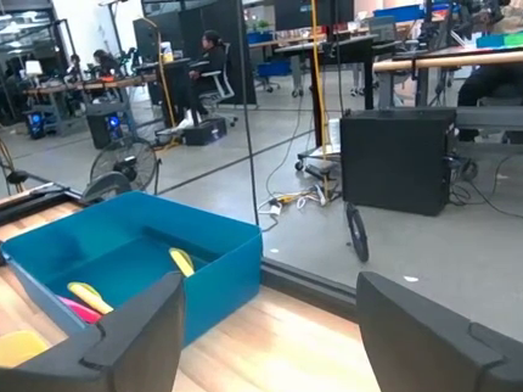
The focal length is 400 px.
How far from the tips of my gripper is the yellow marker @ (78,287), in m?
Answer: 0.375
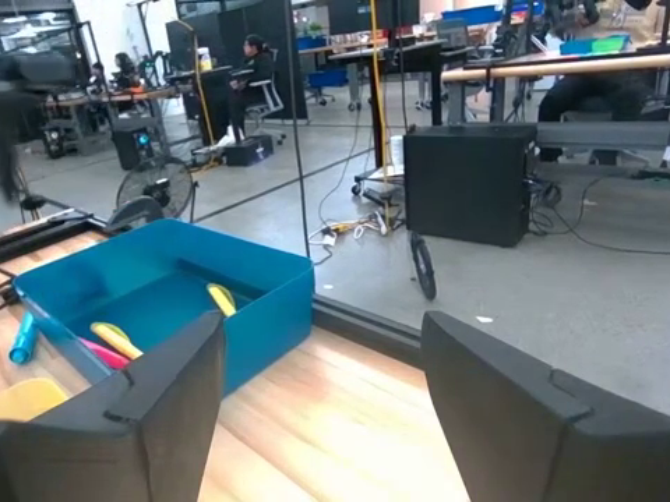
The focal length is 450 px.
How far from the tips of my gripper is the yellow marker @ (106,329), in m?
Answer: 0.371
